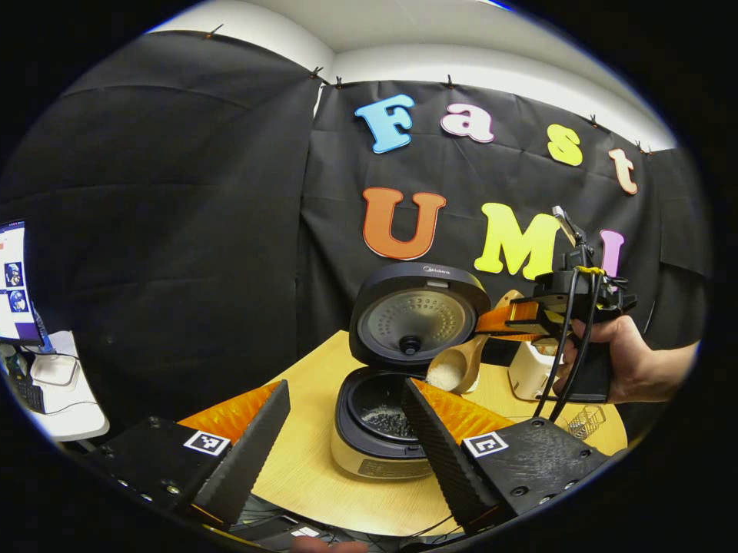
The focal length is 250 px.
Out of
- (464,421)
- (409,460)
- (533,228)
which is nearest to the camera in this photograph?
(464,421)

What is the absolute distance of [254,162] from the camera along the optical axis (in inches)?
27.72

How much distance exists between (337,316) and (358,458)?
2.600ft

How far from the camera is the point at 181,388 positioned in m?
0.602

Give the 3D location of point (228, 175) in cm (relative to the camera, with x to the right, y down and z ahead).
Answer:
(-45.4, -38.0, 64.4)

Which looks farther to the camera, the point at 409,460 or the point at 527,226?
the point at 527,226

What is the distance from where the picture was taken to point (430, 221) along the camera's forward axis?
88.8cm

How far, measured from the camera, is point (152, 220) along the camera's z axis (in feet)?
1.552

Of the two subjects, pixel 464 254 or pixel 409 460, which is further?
pixel 464 254

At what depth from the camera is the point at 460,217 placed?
0.858 meters

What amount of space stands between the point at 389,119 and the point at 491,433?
1142 mm

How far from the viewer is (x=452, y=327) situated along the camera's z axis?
1.272 ft

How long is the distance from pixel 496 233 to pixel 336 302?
2.345ft

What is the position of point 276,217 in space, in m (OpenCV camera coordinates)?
(-0.348, -0.254, 0.855)

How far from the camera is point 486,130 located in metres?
0.755

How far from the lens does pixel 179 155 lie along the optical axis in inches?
18.55

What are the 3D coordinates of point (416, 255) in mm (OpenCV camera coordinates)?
(180, -91, 914)

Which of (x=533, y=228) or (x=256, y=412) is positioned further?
(x=533, y=228)

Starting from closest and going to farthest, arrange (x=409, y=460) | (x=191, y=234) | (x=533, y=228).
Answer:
(x=409, y=460) < (x=191, y=234) < (x=533, y=228)

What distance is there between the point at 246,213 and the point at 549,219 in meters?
1.135

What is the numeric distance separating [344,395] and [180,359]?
2.185ft

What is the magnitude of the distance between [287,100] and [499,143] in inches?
34.64

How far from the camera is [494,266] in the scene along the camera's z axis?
84.1 cm
